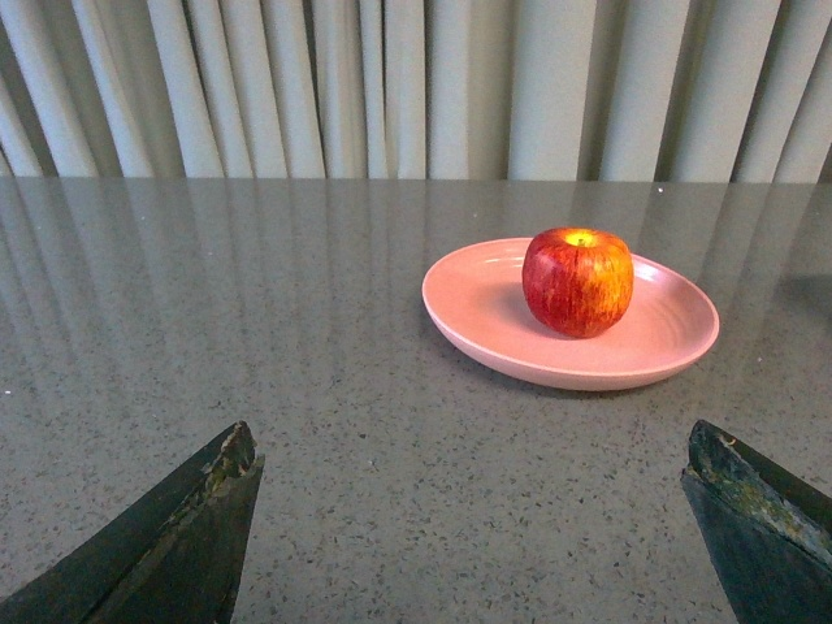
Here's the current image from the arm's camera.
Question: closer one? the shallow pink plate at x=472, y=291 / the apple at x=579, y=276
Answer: The apple.

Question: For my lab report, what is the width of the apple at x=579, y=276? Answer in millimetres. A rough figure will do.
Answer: Approx. 68 millimetres.

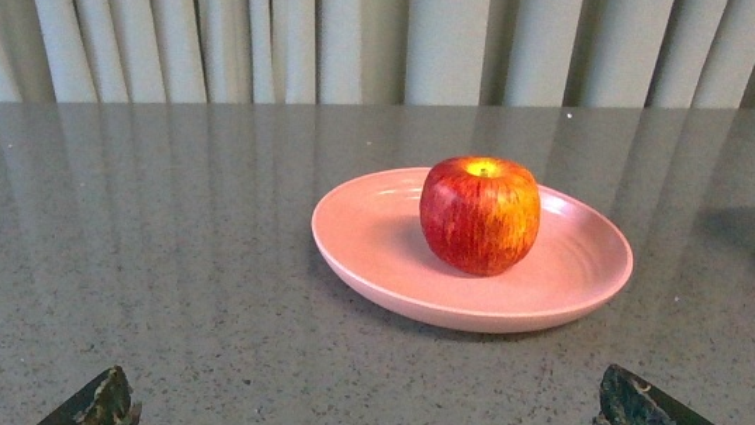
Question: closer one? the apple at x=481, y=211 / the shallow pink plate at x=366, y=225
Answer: The apple.

